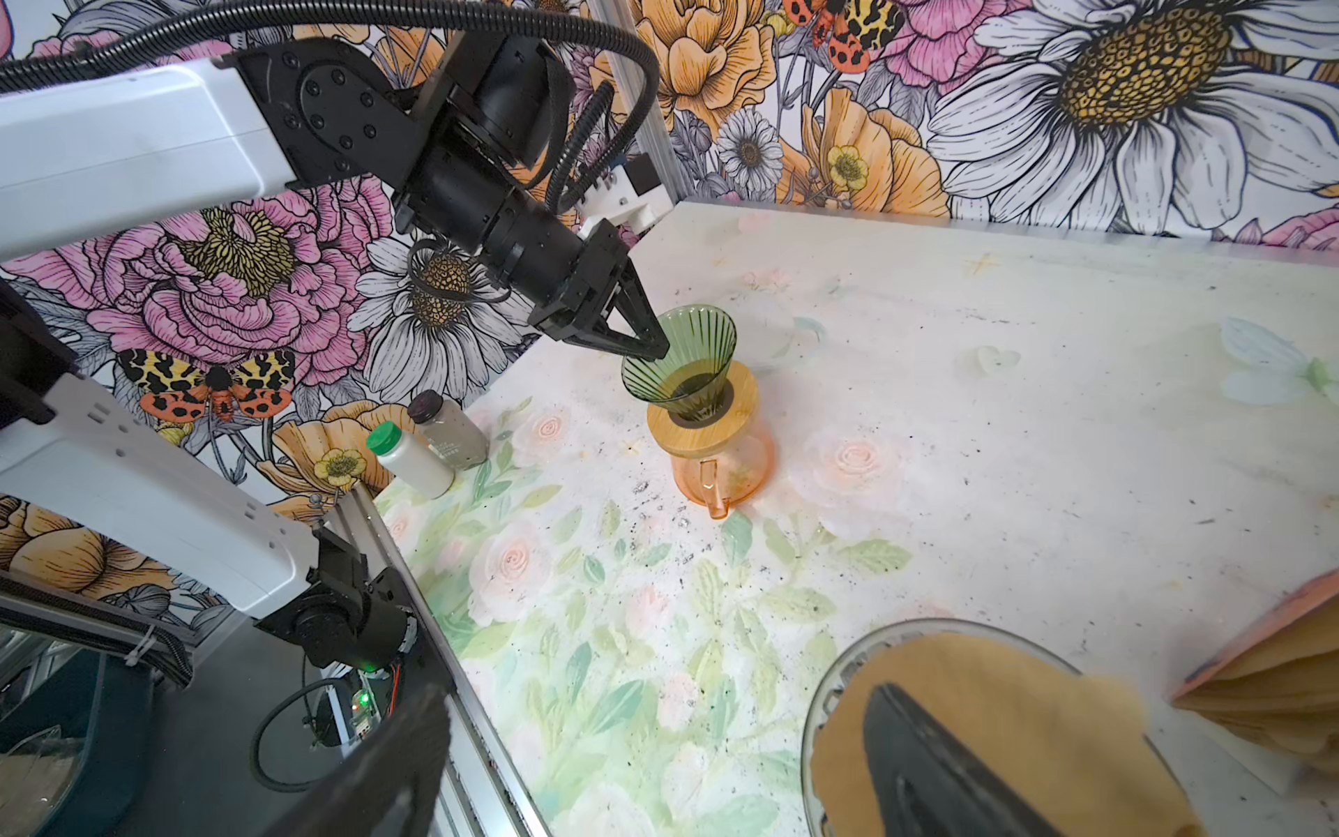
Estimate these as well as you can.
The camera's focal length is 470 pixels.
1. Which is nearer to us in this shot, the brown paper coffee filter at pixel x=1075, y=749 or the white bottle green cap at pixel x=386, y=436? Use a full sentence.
Between the brown paper coffee filter at pixel x=1075, y=749 and the white bottle green cap at pixel x=386, y=436, the one more in the foreground is the brown paper coffee filter.
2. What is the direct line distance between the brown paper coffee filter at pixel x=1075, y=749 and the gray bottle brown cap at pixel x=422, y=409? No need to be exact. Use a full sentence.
Between the brown paper coffee filter at pixel x=1075, y=749 and the gray bottle brown cap at pixel x=422, y=409, the distance is 24 inches.
